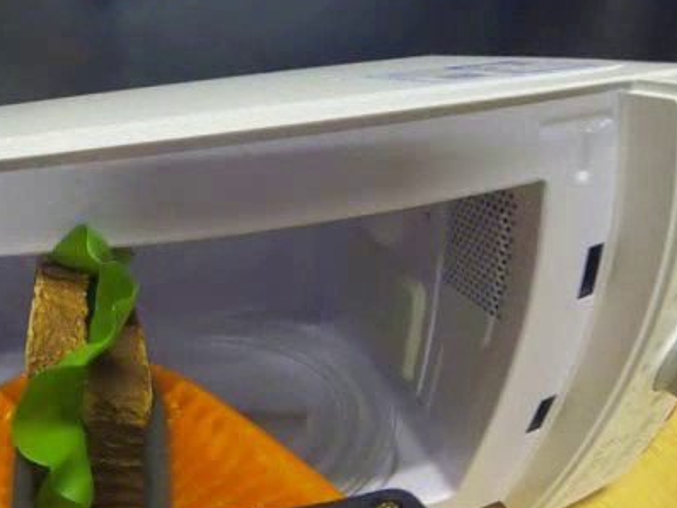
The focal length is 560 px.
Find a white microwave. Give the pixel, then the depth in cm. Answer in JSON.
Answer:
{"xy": [280, 167], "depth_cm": 13.0}

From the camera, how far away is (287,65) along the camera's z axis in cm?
43.0

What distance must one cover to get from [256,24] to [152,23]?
86 millimetres

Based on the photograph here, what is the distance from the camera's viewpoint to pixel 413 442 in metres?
0.272

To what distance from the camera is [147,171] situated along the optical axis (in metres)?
0.118

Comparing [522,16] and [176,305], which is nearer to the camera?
[176,305]

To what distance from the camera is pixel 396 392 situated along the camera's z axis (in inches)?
11.92

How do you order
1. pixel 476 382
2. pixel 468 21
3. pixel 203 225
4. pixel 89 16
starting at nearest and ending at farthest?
pixel 203 225, pixel 476 382, pixel 89 16, pixel 468 21

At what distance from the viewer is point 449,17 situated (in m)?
0.457

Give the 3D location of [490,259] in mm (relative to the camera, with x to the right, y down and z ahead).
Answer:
(59, 5, 211)

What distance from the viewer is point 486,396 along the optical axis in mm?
217

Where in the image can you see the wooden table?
[672,491]

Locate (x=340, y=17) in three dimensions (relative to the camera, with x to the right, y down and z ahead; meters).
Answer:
(0.014, -0.216, 0.427)

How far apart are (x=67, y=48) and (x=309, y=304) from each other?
30.6 cm

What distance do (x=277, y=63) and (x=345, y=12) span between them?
0.256 feet

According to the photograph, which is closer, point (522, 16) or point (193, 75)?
point (193, 75)

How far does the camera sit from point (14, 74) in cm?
37.9

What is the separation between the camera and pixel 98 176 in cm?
11.5

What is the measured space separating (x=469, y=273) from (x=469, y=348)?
3.5cm
